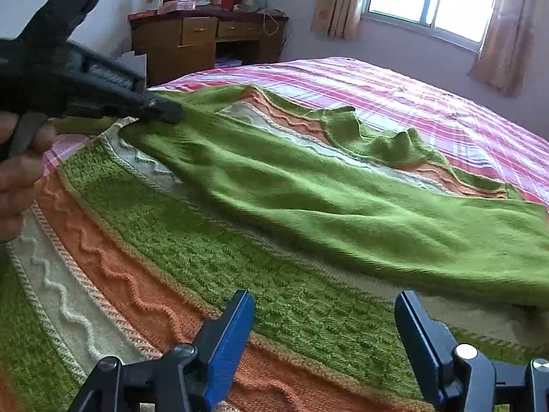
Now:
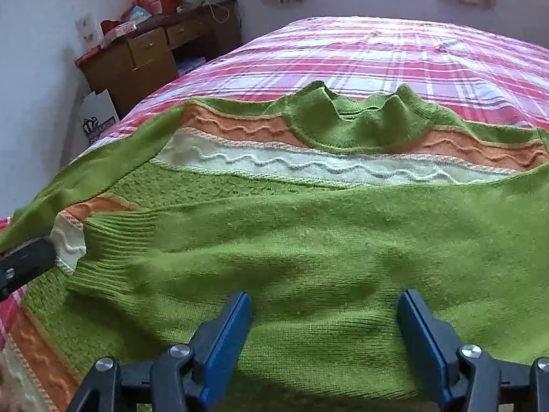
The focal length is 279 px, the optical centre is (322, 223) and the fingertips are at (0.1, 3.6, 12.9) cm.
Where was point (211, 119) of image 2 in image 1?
[265, 103]
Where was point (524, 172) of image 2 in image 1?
[483, 199]
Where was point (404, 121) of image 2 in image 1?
[407, 149]
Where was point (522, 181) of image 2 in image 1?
[480, 202]
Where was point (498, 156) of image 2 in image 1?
[468, 192]
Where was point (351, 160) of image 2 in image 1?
[362, 163]
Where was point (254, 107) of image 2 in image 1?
[298, 108]
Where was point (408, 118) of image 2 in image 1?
[410, 149]
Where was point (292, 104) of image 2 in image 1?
[328, 116]
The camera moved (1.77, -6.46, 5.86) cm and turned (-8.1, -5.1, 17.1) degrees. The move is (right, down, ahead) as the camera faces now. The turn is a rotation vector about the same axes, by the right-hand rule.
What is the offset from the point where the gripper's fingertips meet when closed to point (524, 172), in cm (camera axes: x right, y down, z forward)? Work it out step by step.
In image 1: (483, 199)
Lens distortion: large, but it mostly cancels out here
With the camera's turn undone = (483, 199) rotated by (8.1, 5.1, -17.1) degrees = (502, 101)
Parallax in y = 101 - 172 = -71 px
Pixels from centre = 101 - 223 = -122 px
Depth = (focal length × move down - pixels from centre × move ahead) / parallax = (279 × (-6.46) - (-122) × 5.86) / (-71) = (-1802.34 - (-714.92)) / (-71) = -1087.42 / (-71) = 15.3 cm
Right of the camera ≈ 13.9 cm
Down from the camera ≈ -3.5 cm
From the fingertips = (right, down, depth) - fingertips = (13.9, -3.5, 15.3) - (0.1, 3.6, 12.9) = (13.8, -7.1, 2.4) cm
Between the fingers? no
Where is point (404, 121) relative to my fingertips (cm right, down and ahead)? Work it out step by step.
In image 1: (407, 149)
Lens distortion: small
With the camera's turn undone = (407, 149) rotated by (8.1, 5.1, -17.1) degrees = (406, 74)
Parallax in y = 74 - 121 = -47 px
Pixels from centre = 74 - 223 = -149 px
Depth = (focal length × move down - pixels from centre × move ahead) / parallax = (279 × (-6.46) - (-149) × 5.86) / (-47) = (-1802.34 - (-873.14)) / (-47) = -929.2 / (-47) = 19.8 cm
Right of the camera ≈ 6.2 cm
Down from the camera ≈ -7.8 cm
From the fingertips = (right, down, depth) - fingertips = (6.2, -7.8, 19.8) - (0.1, 3.6, 12.9) = (6.1, -11.4, 6.9) cm
Between the fingers? no
